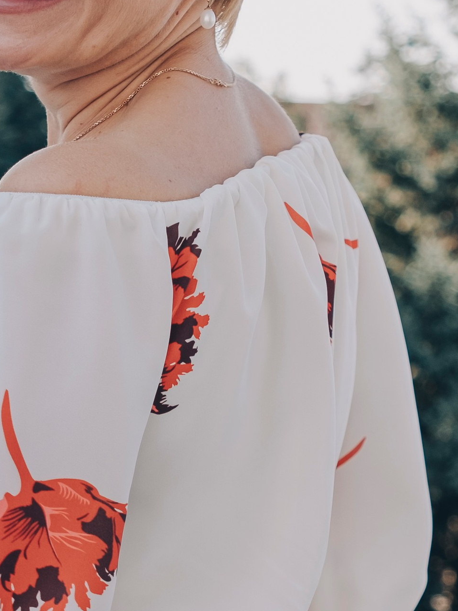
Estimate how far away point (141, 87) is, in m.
1.147
